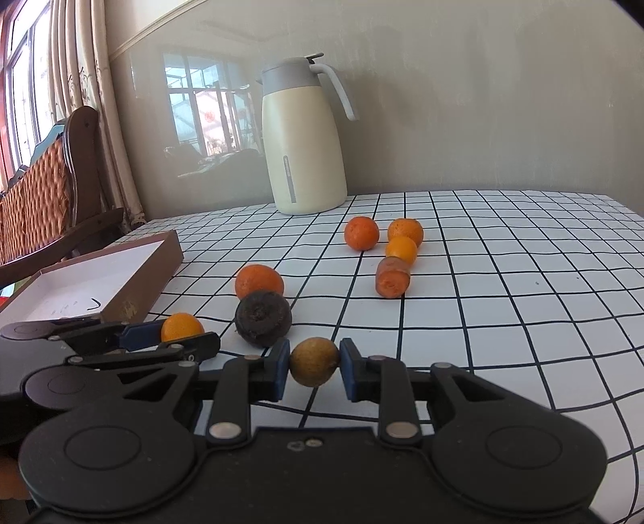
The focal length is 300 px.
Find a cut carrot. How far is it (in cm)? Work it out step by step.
Pixel: (394, 271)
Edges: (392, 256), (392, 298)
Apparent size = 298 - 256 = 42 px
True size ~ 3.3 cm
Depth = focal length * true size / apparent size = 300 * 3.3 / 42 = 23.6 cm
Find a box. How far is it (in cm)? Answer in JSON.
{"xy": [92, 292], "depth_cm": 35.6}
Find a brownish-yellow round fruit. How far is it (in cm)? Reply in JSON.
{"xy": [314, 362], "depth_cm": 12.0}
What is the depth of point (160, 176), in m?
0.707
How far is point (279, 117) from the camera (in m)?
0.431
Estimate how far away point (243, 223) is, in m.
0.515
